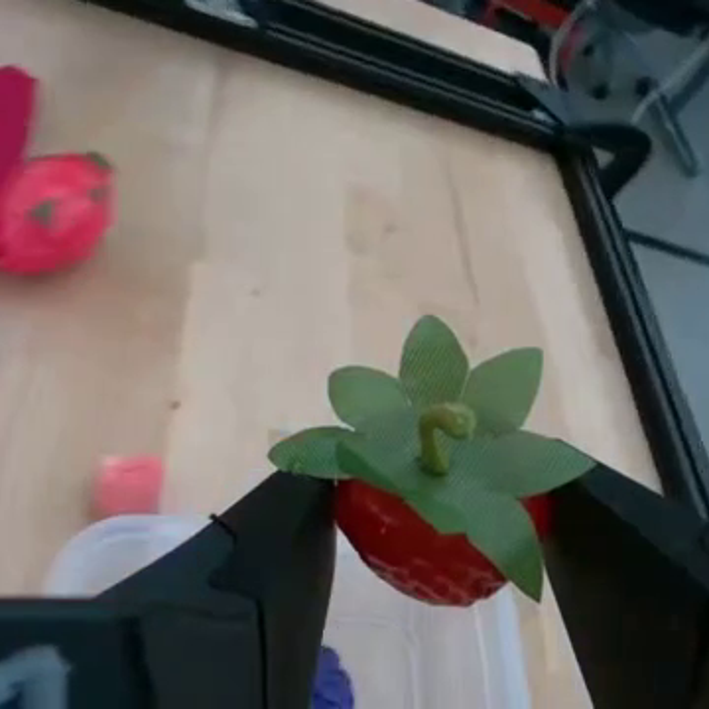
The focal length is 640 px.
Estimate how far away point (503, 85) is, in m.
0.56
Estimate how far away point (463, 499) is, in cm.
8.3
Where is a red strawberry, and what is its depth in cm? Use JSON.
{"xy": [52, 213], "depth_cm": 28.3}
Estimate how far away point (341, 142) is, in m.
0.46
